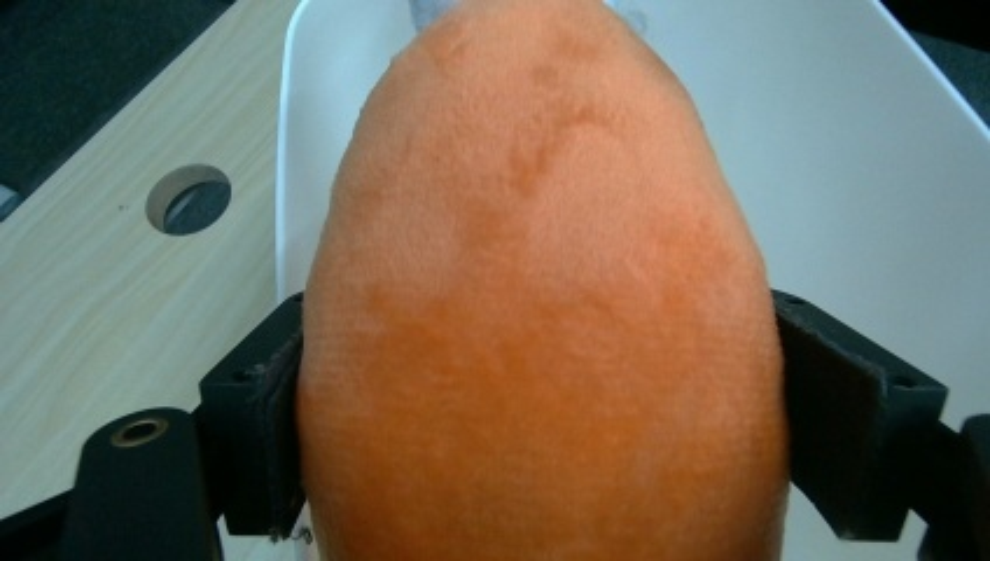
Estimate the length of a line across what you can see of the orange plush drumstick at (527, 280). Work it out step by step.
Actual size ≈ 6.5 cm
Opposite edges: (309, 280), (767, 280)
Size in pixels = 767 − 309 = 458 px
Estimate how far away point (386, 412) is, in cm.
6.3
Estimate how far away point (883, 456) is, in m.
0.065
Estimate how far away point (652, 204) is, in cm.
6.6
